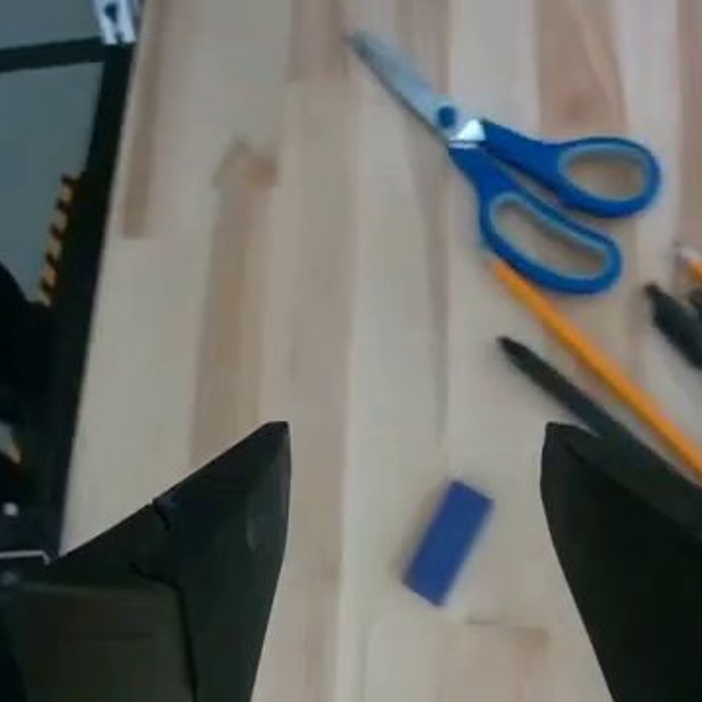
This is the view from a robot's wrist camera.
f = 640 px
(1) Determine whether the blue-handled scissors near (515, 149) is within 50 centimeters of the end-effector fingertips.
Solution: yes
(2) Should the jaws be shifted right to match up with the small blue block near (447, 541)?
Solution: yes
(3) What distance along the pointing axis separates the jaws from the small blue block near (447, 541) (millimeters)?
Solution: 128 millimeters
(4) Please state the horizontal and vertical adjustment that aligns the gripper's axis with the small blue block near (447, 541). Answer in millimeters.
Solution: right by 23 millimeters; down by 116 millimeters
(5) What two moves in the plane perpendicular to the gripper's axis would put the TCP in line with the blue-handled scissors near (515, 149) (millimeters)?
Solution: right by 60 millimeters; up by 38 millimeters
